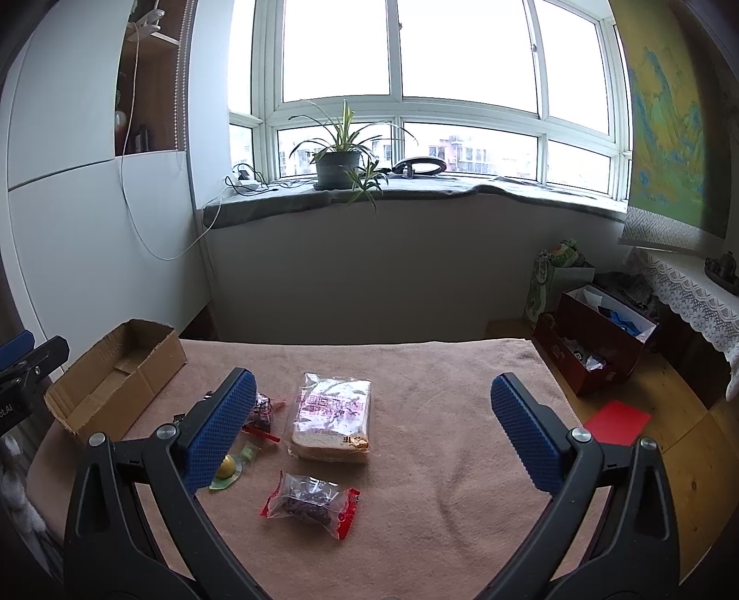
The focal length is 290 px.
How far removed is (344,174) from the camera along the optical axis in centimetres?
79.1

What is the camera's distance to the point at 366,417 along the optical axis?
28.7 cm

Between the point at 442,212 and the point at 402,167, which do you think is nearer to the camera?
the point at 442,212

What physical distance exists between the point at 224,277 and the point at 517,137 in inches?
65.57

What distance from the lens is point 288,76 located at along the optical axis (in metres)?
1.185

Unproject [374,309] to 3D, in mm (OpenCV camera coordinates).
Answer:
(9, 54, 904)

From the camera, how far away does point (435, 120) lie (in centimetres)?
129.6

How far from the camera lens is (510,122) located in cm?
127.4

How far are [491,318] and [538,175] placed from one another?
1113mm

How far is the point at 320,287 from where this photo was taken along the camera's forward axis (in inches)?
34.19

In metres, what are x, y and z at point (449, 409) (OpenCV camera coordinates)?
(0.096, 0.145, 0.322)

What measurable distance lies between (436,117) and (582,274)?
1.089 m

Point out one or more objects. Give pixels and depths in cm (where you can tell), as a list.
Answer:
- red-ended packet (312, 503): 18.9 cm
- box (120, 374)
- bagged bread slice (333, 418): 27.8 cm

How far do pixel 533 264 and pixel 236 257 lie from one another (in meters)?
0.975

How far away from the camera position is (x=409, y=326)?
0.936 metres

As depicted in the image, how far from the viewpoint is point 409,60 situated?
116.6 centimetres

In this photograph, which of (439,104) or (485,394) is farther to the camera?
(439,104)

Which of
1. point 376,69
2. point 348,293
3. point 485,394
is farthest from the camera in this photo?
point 376,69
